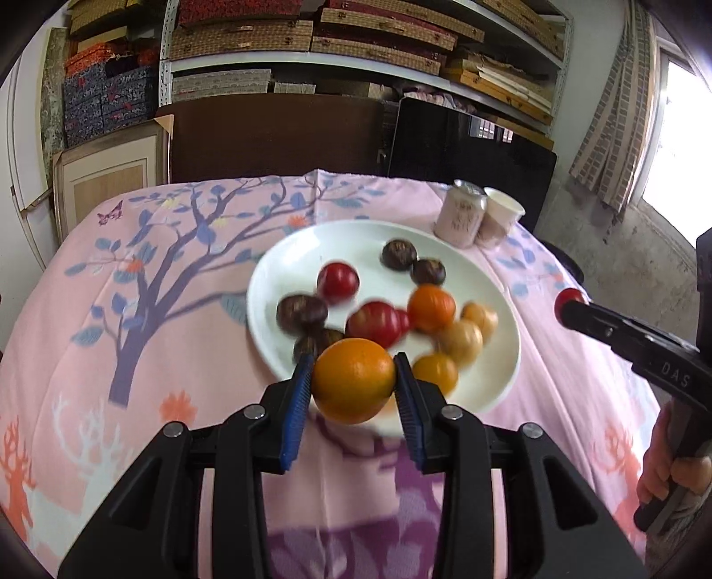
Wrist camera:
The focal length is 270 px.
Prompt: Given the pink drink can seen at (461, 218) and the white plate seen at (284, 275), return the one closer to the camera.
Response: The white plate

Prompt: What's the z-distance of the tomato seen at (569, 298) from the camera?
Response: Approximately 14.1 cm

Prompt: Distance of the spot at (538, 226) from the lens?
Response: Approximately 137.9 cm

Prompt: What's the range from the camera to the paper cup seen at (500, 216)?
Response: Approximately 36.1 cm

Prompt: camera distance: the spot at (365, 343) less than the spot at (322, 166)?
Response: Yes

Prompt: Could you estimate how far the spot at (320, 319) is from the camera?
Response: Approximately 21.4 cm

Prompt: Q: distance between the paper cup seen at (500, 216) and the spot at (268, 96)?
Response: Approximately 91.8 cm

Prompt: Judging from the image, how far is the spot at (402, 67) from the pink drink can seen at (461, 218)?
Response: Approximately 92.8 cm

